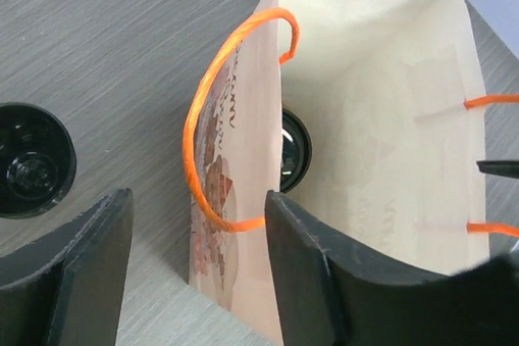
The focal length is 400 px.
Operator: Suppose the left side of the image were blacked out. Would the black coffee cup @ (12,163) be hidden?
[A] no
[B] yes
Robot: B
Operator: If arms enter from the left and right edges of the photo and the nearer arm always does the grasp, should the left arm take the black coffee cup @ (12,163)?
[A] no
[B] yes
Robot: B
